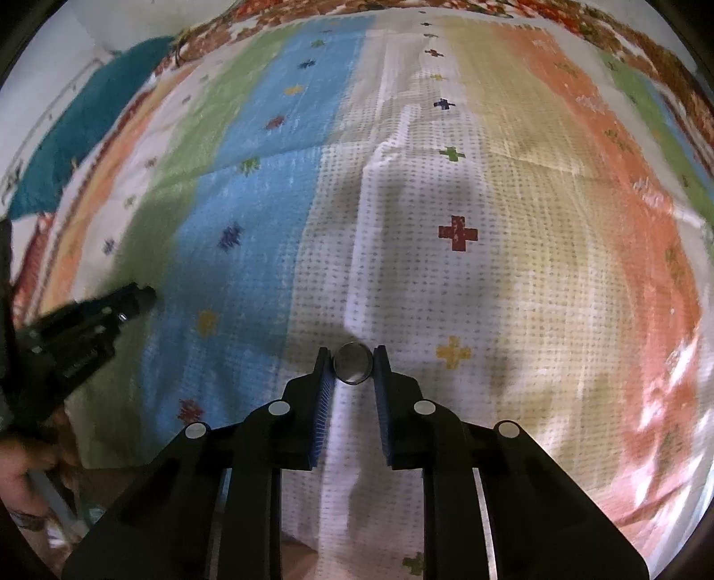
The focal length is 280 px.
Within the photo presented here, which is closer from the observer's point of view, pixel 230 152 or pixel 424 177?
pixel 424 177

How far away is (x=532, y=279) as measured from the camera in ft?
0.378

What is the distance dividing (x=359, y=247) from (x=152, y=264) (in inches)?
6.69

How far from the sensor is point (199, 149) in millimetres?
210

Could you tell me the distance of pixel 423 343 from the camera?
11.8 centimetres

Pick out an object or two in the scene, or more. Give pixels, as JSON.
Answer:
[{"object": "silver ring", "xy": [352, 364]}]

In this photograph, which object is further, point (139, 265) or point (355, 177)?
point (139, 265)

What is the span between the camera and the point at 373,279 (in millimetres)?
132

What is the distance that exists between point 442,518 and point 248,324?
0.427 ft

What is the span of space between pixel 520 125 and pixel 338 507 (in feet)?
0.861

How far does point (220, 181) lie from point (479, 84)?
0.230 meters

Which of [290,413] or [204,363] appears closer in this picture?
[290,413]

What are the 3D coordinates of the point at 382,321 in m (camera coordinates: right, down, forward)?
(0.012, 0.014, 0.125)

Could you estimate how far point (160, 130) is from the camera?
253mm

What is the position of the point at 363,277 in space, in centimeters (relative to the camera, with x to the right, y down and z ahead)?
(0.3, -0.7, 13.3)

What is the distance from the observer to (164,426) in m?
0.130

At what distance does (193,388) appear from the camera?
0.447ft

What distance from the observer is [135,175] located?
0.760 feet
